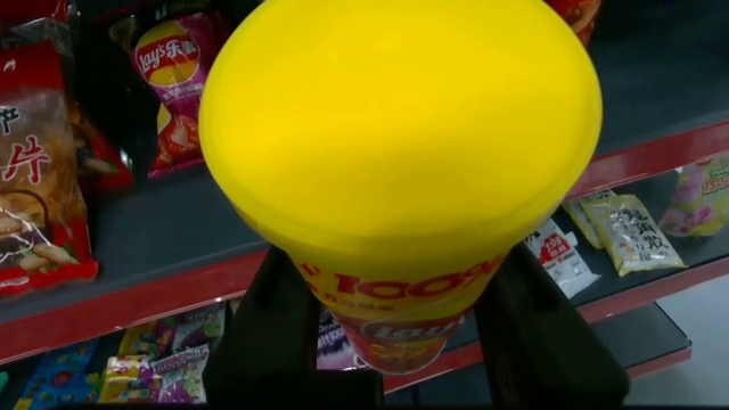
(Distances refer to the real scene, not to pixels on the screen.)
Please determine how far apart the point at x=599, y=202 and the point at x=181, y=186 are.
86.5 centimetres
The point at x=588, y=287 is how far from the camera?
74.0 centimetres
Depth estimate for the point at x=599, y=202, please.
85.6 centimetres
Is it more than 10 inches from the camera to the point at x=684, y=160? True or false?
true
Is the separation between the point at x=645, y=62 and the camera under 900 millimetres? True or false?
true
